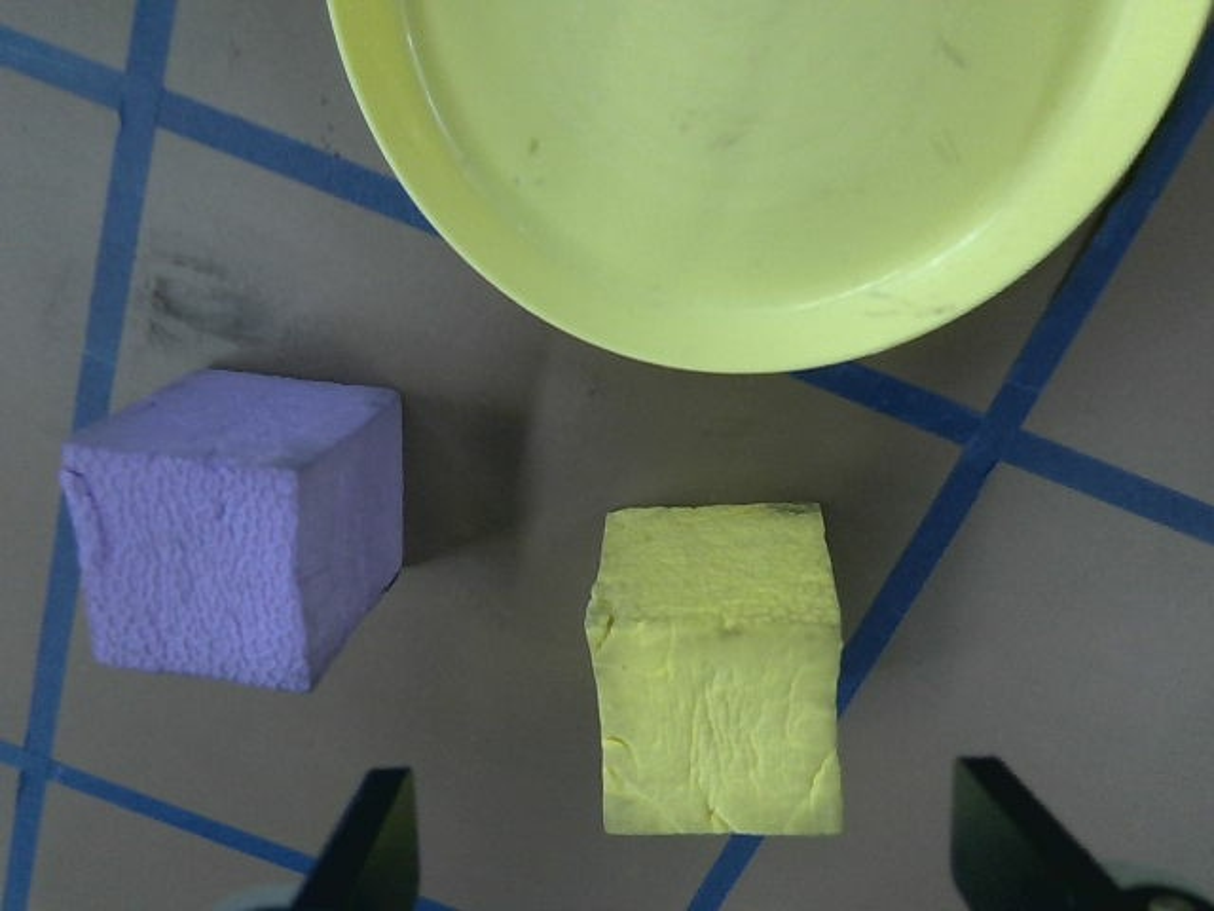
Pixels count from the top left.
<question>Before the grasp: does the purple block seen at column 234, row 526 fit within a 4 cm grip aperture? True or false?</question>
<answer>false</answer>
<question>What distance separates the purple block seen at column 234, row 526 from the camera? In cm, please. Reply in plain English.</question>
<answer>The z-distance from the camera to the purple block seen at column 234, row 526 is 19.4 cm.</answer>
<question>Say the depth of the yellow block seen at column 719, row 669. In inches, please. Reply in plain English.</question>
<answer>Relative to the camera, the yellow block seen at column 719, row 669 sits at a depth of 7.8 in.</answer>
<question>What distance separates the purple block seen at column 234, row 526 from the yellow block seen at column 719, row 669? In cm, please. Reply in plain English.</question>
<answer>Between the purple block seen at column 234, row 526 and the yellow block seen at column 719, row 669, the distance is 11.2 cm.</answer>
